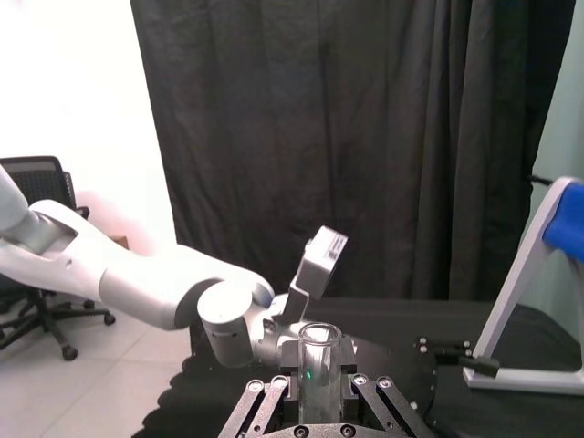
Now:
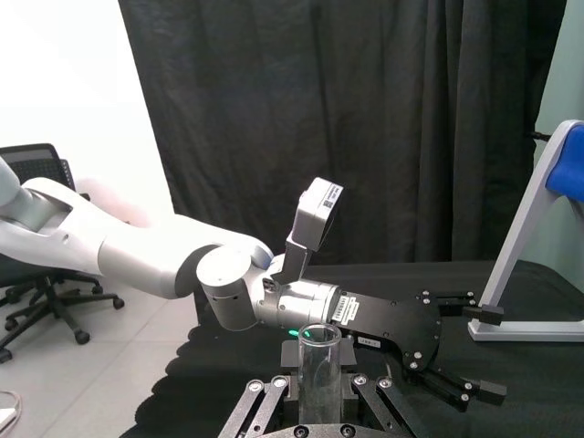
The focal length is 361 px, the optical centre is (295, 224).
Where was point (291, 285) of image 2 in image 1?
[291, 325]
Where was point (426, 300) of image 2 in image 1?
[423, 348]
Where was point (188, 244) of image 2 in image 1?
[190, 276]
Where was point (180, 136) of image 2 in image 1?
[185, 158]
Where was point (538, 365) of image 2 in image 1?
[533, 417]
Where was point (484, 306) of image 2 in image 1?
[479, 357]
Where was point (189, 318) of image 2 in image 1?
[179, 337]
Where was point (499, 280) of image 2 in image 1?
[496, 328]
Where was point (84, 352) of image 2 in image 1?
[70, 369]
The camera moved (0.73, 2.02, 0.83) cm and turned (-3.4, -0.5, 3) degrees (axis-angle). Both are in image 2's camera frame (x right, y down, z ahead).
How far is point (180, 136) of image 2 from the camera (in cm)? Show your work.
In image 1: (185, 158)
Lens distortion: small
With the camera's turn undone = (185, 158) rotated by (3.4, 0.5, -3) degrees = (183, 142)
Shift in y = 142 - 136 = 6 px, too small to triangulate
Depth by eye ≈ 126.1 cm
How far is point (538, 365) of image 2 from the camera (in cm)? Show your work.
In image 1: (533, 417)
Lens distortion: small
With the camera's turn undone = (533, 417) rotated by (3.4, 0.5, -3) degrees = (540, 379)
Shift in y = 379 - 365 = 14 px
Pixels from centre = 379 - 224 = 155 px
Depth = (focal length · move down - pixels from centre · move ahead) / shift = (361 · 2.02 - 155 · 0.83) / 14 = (729.22 - 128.65) / 14 = 600.57 / 14 = 42.9 cm
